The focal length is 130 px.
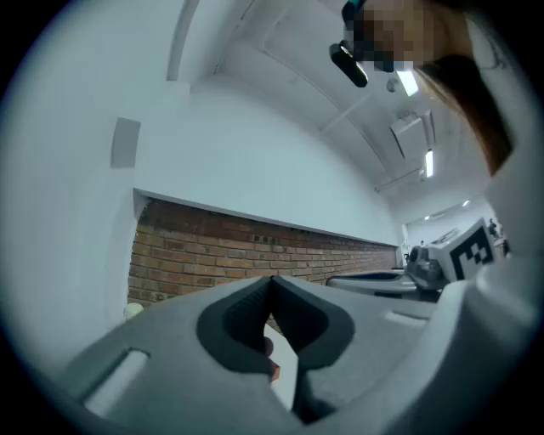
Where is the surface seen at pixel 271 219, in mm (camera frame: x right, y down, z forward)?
(1, 32, 826)

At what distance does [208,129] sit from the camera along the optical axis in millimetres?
753

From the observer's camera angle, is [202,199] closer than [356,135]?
Yes

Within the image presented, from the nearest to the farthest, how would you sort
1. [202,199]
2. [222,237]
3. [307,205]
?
[202,199], [222,237], [307,205]

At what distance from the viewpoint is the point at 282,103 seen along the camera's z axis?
4.990 feet

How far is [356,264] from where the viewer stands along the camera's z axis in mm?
1488

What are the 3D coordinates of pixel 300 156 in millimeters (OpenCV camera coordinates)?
(296, -593, 1231)

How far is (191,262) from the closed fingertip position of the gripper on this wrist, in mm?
715

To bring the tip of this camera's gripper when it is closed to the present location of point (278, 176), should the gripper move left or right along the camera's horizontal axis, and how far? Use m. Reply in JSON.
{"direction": "right", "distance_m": 0.045}

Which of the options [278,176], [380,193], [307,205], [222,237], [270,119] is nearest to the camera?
[222,237]

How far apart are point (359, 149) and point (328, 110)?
108.6 centimetres

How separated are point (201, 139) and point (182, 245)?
0.67m

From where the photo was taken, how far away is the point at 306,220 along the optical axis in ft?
3.23

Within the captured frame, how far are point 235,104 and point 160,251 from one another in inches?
53.52

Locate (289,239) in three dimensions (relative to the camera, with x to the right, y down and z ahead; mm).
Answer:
(146, 199, 1026)

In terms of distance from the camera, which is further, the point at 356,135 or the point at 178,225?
the point at 356,135

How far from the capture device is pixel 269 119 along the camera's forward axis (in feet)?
3.87

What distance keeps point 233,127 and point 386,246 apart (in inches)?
151.60

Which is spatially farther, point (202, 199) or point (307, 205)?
point (307, 205)

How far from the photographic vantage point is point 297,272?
968 millimetres

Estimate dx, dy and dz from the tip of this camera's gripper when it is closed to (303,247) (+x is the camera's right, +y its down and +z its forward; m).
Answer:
(0.265, 0.232, 0.965)

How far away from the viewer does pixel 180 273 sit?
1.880 feet

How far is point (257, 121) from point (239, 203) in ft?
2.87

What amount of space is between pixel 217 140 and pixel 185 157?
0.26 m

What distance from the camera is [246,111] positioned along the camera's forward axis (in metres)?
1.02

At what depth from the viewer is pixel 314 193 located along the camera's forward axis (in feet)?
3.80

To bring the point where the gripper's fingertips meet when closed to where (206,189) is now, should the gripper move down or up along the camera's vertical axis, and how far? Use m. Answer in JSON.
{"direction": "up", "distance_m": 0.187}
